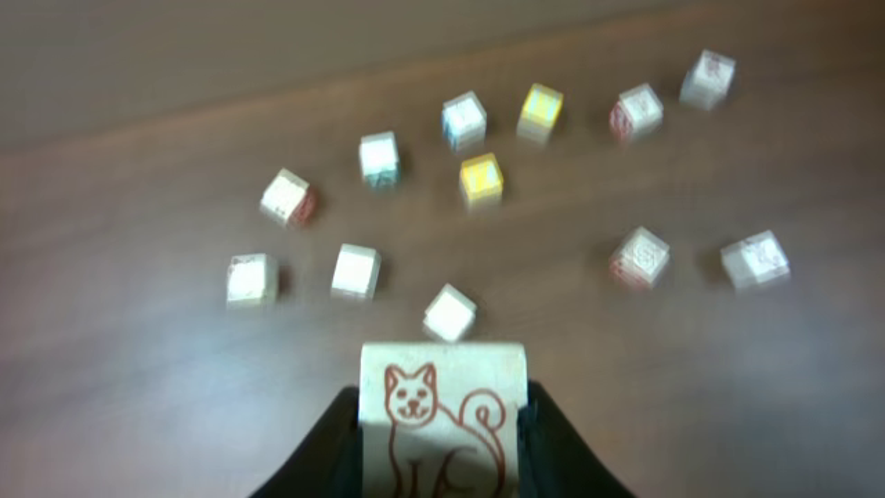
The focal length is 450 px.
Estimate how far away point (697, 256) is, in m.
0.388
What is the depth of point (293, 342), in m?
0.381
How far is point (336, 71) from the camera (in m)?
0.436
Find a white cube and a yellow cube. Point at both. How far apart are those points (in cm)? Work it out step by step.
White cube: at (450, 316), depth ≈ 35.3 cm
Yellow cube: at (480, 172), depth ≈ 38.1 cm
Offset across the image ≈ 12.1 cm
Depth offset = 38.1 - 35.3 = 2.8 cm
Straight-line distance = sqrt(offset across the image^2 + depth offset^2) = sqrt(12.1^2 + 2.8^2) = 12.4 cm
